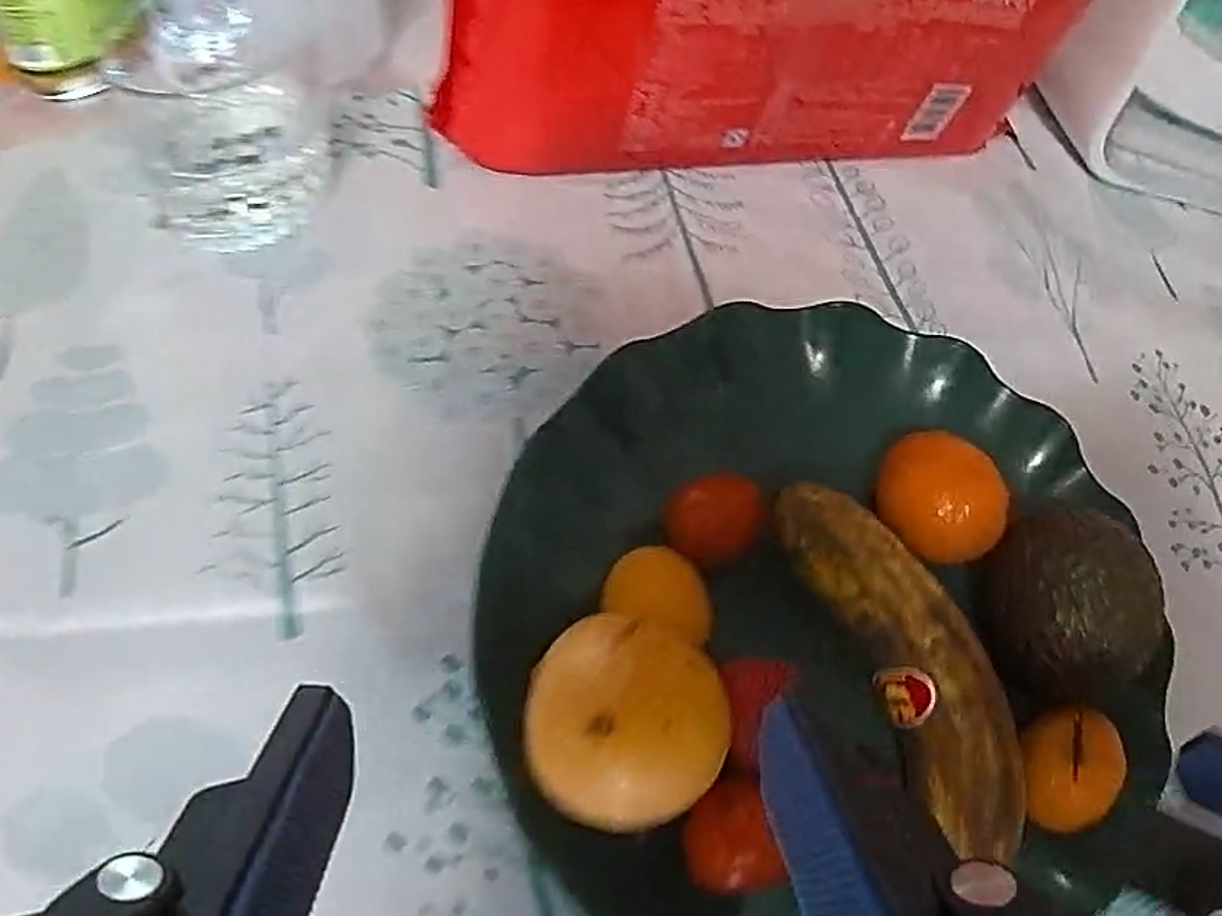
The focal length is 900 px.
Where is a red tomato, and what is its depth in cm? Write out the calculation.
Pixel: (715, 510)
Edges: (683, 483), (747, 548)
Size in pixels = √((747 − 683)² + (548 − 483)²) = 91 px
Actual size ≈ 2.8 cm
Distance from the camera = focal length × actual size / size in pixels = 900 × 2.8 / 91 = 27.7 cm
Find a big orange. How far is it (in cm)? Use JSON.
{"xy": [943, 497], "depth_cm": 26.5}
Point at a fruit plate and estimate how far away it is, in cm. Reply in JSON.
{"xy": [756, 392], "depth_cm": 30.2}
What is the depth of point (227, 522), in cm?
28.1
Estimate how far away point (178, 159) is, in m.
0.30
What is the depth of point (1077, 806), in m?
0.23
